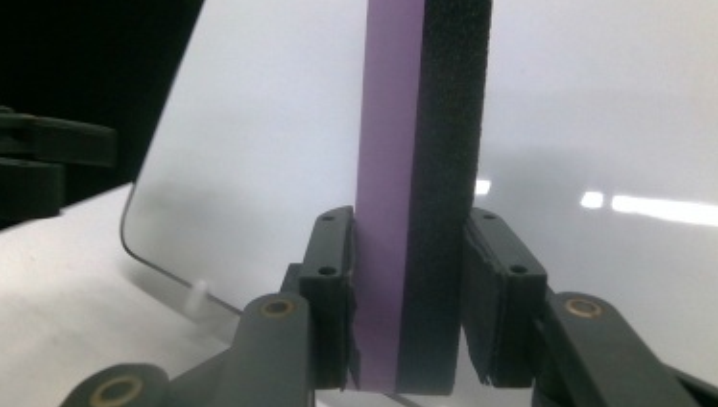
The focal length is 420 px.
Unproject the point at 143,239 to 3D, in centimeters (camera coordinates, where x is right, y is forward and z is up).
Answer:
(-16.1, 31.3, -2.7)

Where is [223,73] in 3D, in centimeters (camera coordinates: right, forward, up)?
(-10.0, 31.3, 9.6)

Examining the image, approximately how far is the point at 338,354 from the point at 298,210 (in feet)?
0.549

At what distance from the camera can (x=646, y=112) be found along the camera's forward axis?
155mm

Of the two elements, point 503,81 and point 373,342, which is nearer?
point 373,342

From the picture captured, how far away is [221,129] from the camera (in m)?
0.296

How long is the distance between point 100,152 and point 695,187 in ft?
0.965

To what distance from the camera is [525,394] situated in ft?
0.494

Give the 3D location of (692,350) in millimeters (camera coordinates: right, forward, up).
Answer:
(107, 130, -47)

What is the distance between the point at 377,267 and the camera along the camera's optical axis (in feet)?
0.291

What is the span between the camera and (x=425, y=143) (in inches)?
3.28

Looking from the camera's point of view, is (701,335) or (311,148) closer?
(701,335)

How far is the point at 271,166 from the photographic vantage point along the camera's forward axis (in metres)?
0.257

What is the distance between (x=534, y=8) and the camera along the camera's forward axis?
7.54 inches

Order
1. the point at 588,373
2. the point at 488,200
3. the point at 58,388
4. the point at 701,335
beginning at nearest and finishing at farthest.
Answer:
1. the point at 588,373
2. the point at 701,335
3. the point at 488,200
4. the point at 58,388

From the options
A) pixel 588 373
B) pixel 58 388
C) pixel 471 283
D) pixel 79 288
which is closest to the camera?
pixel 588 373

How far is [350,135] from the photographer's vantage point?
0.753 feet

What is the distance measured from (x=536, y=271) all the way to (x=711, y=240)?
0.109 m

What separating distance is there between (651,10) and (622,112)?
0.044 meters

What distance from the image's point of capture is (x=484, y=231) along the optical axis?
0.275ft

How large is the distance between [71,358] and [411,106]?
283 mm

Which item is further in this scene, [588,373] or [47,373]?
[47,373]
